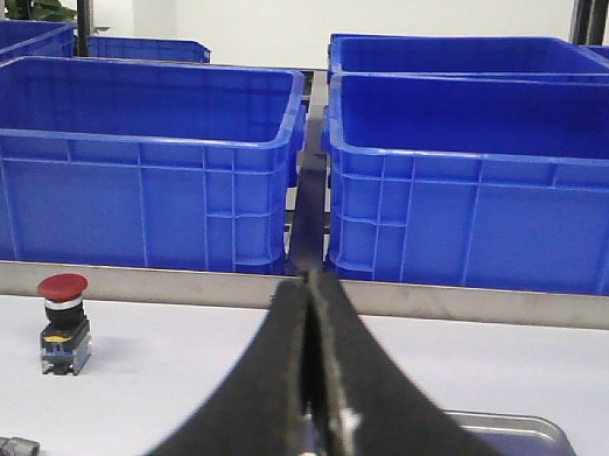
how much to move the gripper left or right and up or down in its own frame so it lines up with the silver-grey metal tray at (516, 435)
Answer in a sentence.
Move the gripper 154 millimeters right and 263 millimeters down.
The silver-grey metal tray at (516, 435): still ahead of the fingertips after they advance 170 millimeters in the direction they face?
Yes
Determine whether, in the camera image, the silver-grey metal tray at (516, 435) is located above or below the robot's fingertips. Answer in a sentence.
In the camera image, the silver-grey metal tray at (516, 435) is below the robot's fingertips.
